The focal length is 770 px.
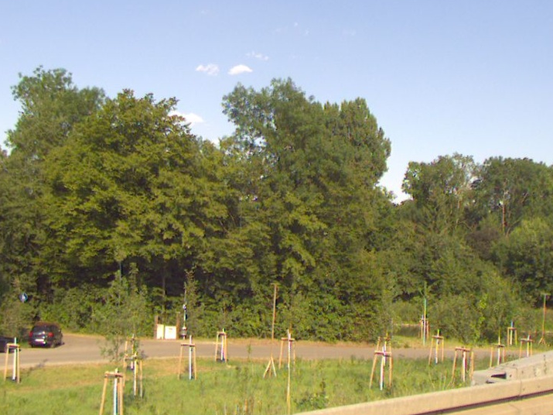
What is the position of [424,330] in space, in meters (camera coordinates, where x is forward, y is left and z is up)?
(65.30, -12.35, -10.04)

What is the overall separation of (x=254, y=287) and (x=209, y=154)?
9980 mm

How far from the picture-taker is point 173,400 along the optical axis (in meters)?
28.6

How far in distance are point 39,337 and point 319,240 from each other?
71.4ft

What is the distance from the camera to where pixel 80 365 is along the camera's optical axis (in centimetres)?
4099

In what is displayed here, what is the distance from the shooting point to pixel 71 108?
62.5 m

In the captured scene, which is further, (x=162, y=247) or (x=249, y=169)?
(x=249, y=169)

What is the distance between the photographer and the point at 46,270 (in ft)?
192

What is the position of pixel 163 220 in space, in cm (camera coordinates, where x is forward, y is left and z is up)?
(5164, 771, -85)

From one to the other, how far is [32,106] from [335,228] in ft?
82.5

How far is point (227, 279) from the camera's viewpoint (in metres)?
55.7

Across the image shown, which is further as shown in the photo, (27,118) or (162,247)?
(27,118)

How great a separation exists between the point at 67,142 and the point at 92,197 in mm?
8110

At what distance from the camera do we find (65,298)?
5909 cm

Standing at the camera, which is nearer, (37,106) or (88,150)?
(88,150)

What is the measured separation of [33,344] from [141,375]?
1633 cm

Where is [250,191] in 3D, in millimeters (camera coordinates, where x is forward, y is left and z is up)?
(58882, 2082, 1162)

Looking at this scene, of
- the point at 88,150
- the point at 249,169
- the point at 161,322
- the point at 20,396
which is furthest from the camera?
the point at 249,169

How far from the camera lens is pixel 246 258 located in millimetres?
53248

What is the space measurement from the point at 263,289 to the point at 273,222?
4.96m

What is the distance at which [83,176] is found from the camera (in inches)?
2019

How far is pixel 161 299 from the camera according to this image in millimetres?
55794

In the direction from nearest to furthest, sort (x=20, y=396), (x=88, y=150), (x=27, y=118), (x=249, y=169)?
(x=20, y=396), (x=88, y=150), (x=27, y=118), (x=249, y=169)
